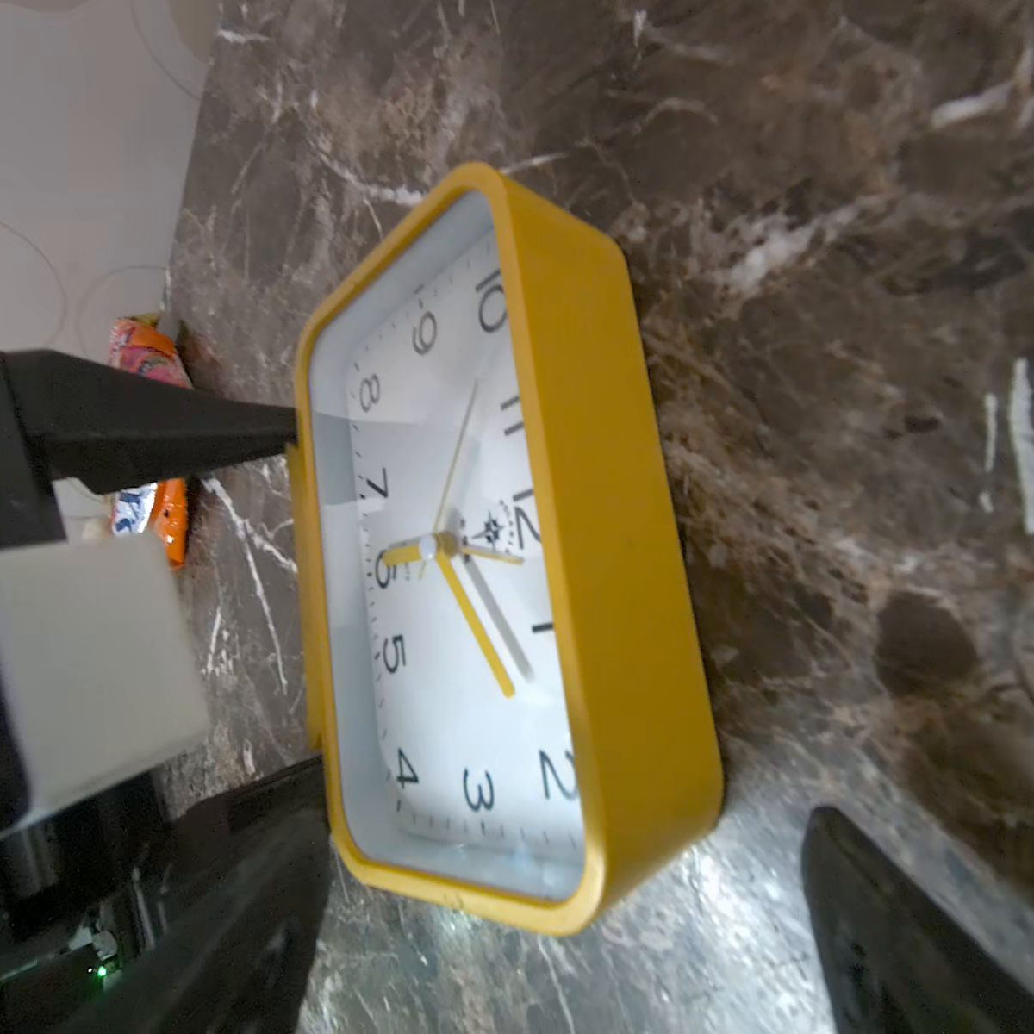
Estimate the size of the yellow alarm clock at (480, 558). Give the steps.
Physical size ≈ 14.6 cm
Opposite edges: (414, 210), (551, 933)
Apparent size = √((551 − 414)² + (933 − 210)²) = 736 px
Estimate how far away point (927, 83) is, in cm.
10.4
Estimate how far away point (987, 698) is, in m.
0.10
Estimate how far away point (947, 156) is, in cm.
10.2
